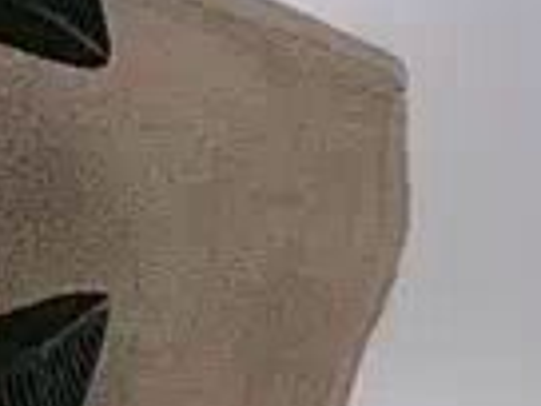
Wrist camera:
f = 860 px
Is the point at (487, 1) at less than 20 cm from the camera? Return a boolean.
False
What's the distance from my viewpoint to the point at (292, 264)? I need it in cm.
About 30.5 cm.
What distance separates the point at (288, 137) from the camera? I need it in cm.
About 30.8 cm.
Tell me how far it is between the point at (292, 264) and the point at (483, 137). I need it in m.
About 0.105 m.
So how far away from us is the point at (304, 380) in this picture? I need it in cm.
About 30.3 cm.
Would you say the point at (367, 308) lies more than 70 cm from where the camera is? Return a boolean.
False
